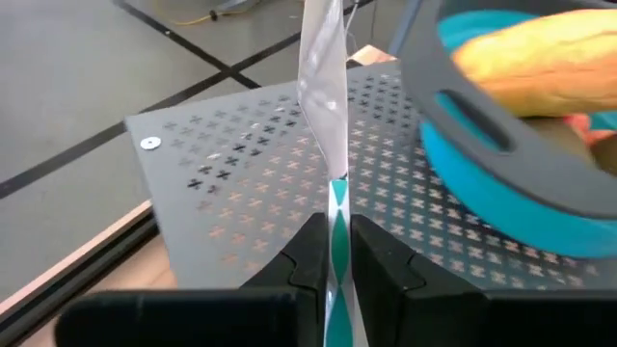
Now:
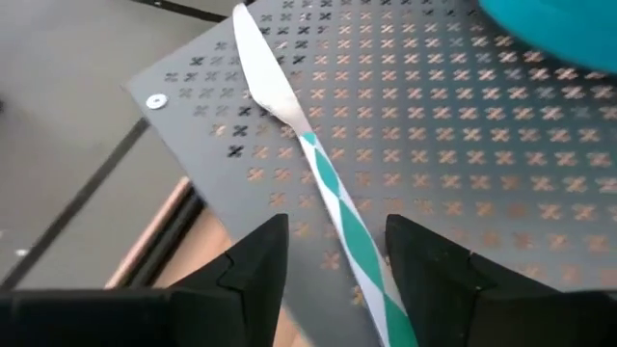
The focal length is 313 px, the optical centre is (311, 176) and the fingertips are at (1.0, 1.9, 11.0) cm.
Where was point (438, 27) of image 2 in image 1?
[392, 154]
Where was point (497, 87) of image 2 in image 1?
[423, 215]
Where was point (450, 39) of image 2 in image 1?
[399, 166]
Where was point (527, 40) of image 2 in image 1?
[452, 190]
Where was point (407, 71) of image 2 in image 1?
[361, 182]
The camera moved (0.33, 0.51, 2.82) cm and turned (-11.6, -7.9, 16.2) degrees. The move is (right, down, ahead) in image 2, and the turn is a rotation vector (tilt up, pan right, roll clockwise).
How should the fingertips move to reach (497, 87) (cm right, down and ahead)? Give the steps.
In image 1: (423, 215)
Lens distortion: small, but the parallax is too slight for a reliable depth
Depth ≈ 13.7 cm
Right of the camera ≈ 8.3 cm
Down from the camera ≈ -3.9 cm
From the fingertips = (right, down, depth) − fingertips = (8.3, -3.9, 13.7) − (1.0, 1.9, 11.0) = (7.3, -5.8, 2.7) cm
Would the fingertips close on that exact spot? no
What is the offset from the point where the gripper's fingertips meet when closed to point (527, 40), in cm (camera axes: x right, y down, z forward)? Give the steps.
In image 1: (452, 190)
Lens distortion: small
With the camera's turn undone = (452, 190) rotated by (11.6, 7.9, -16.2) degrees = (500, 75)
Parallax in y = 75 − 40 = 35 px
Pixels from centre = 75 − 176 = -101 px
Depth = (focal length × move down − pixels from centre × move ahead) ÷ parallax = (313 × 0.51 − (-101) × 2.82) ÷ 35 = (159.63 − (-284.82)) ÷ 35 = 444.45 ÷ 35 = 12.7 cm
Right of the camera ≈ 8.9 cm
Down from the camera ≈ -5.6 cm
From the fingertips = (right, down, depth) − fingertips = (8.9, -5.6, 12.7) − (1.0, 1.9, 11.0) = (7.9, -7.5, 1.7) cm
Would the fingertips close on that exact spot? no
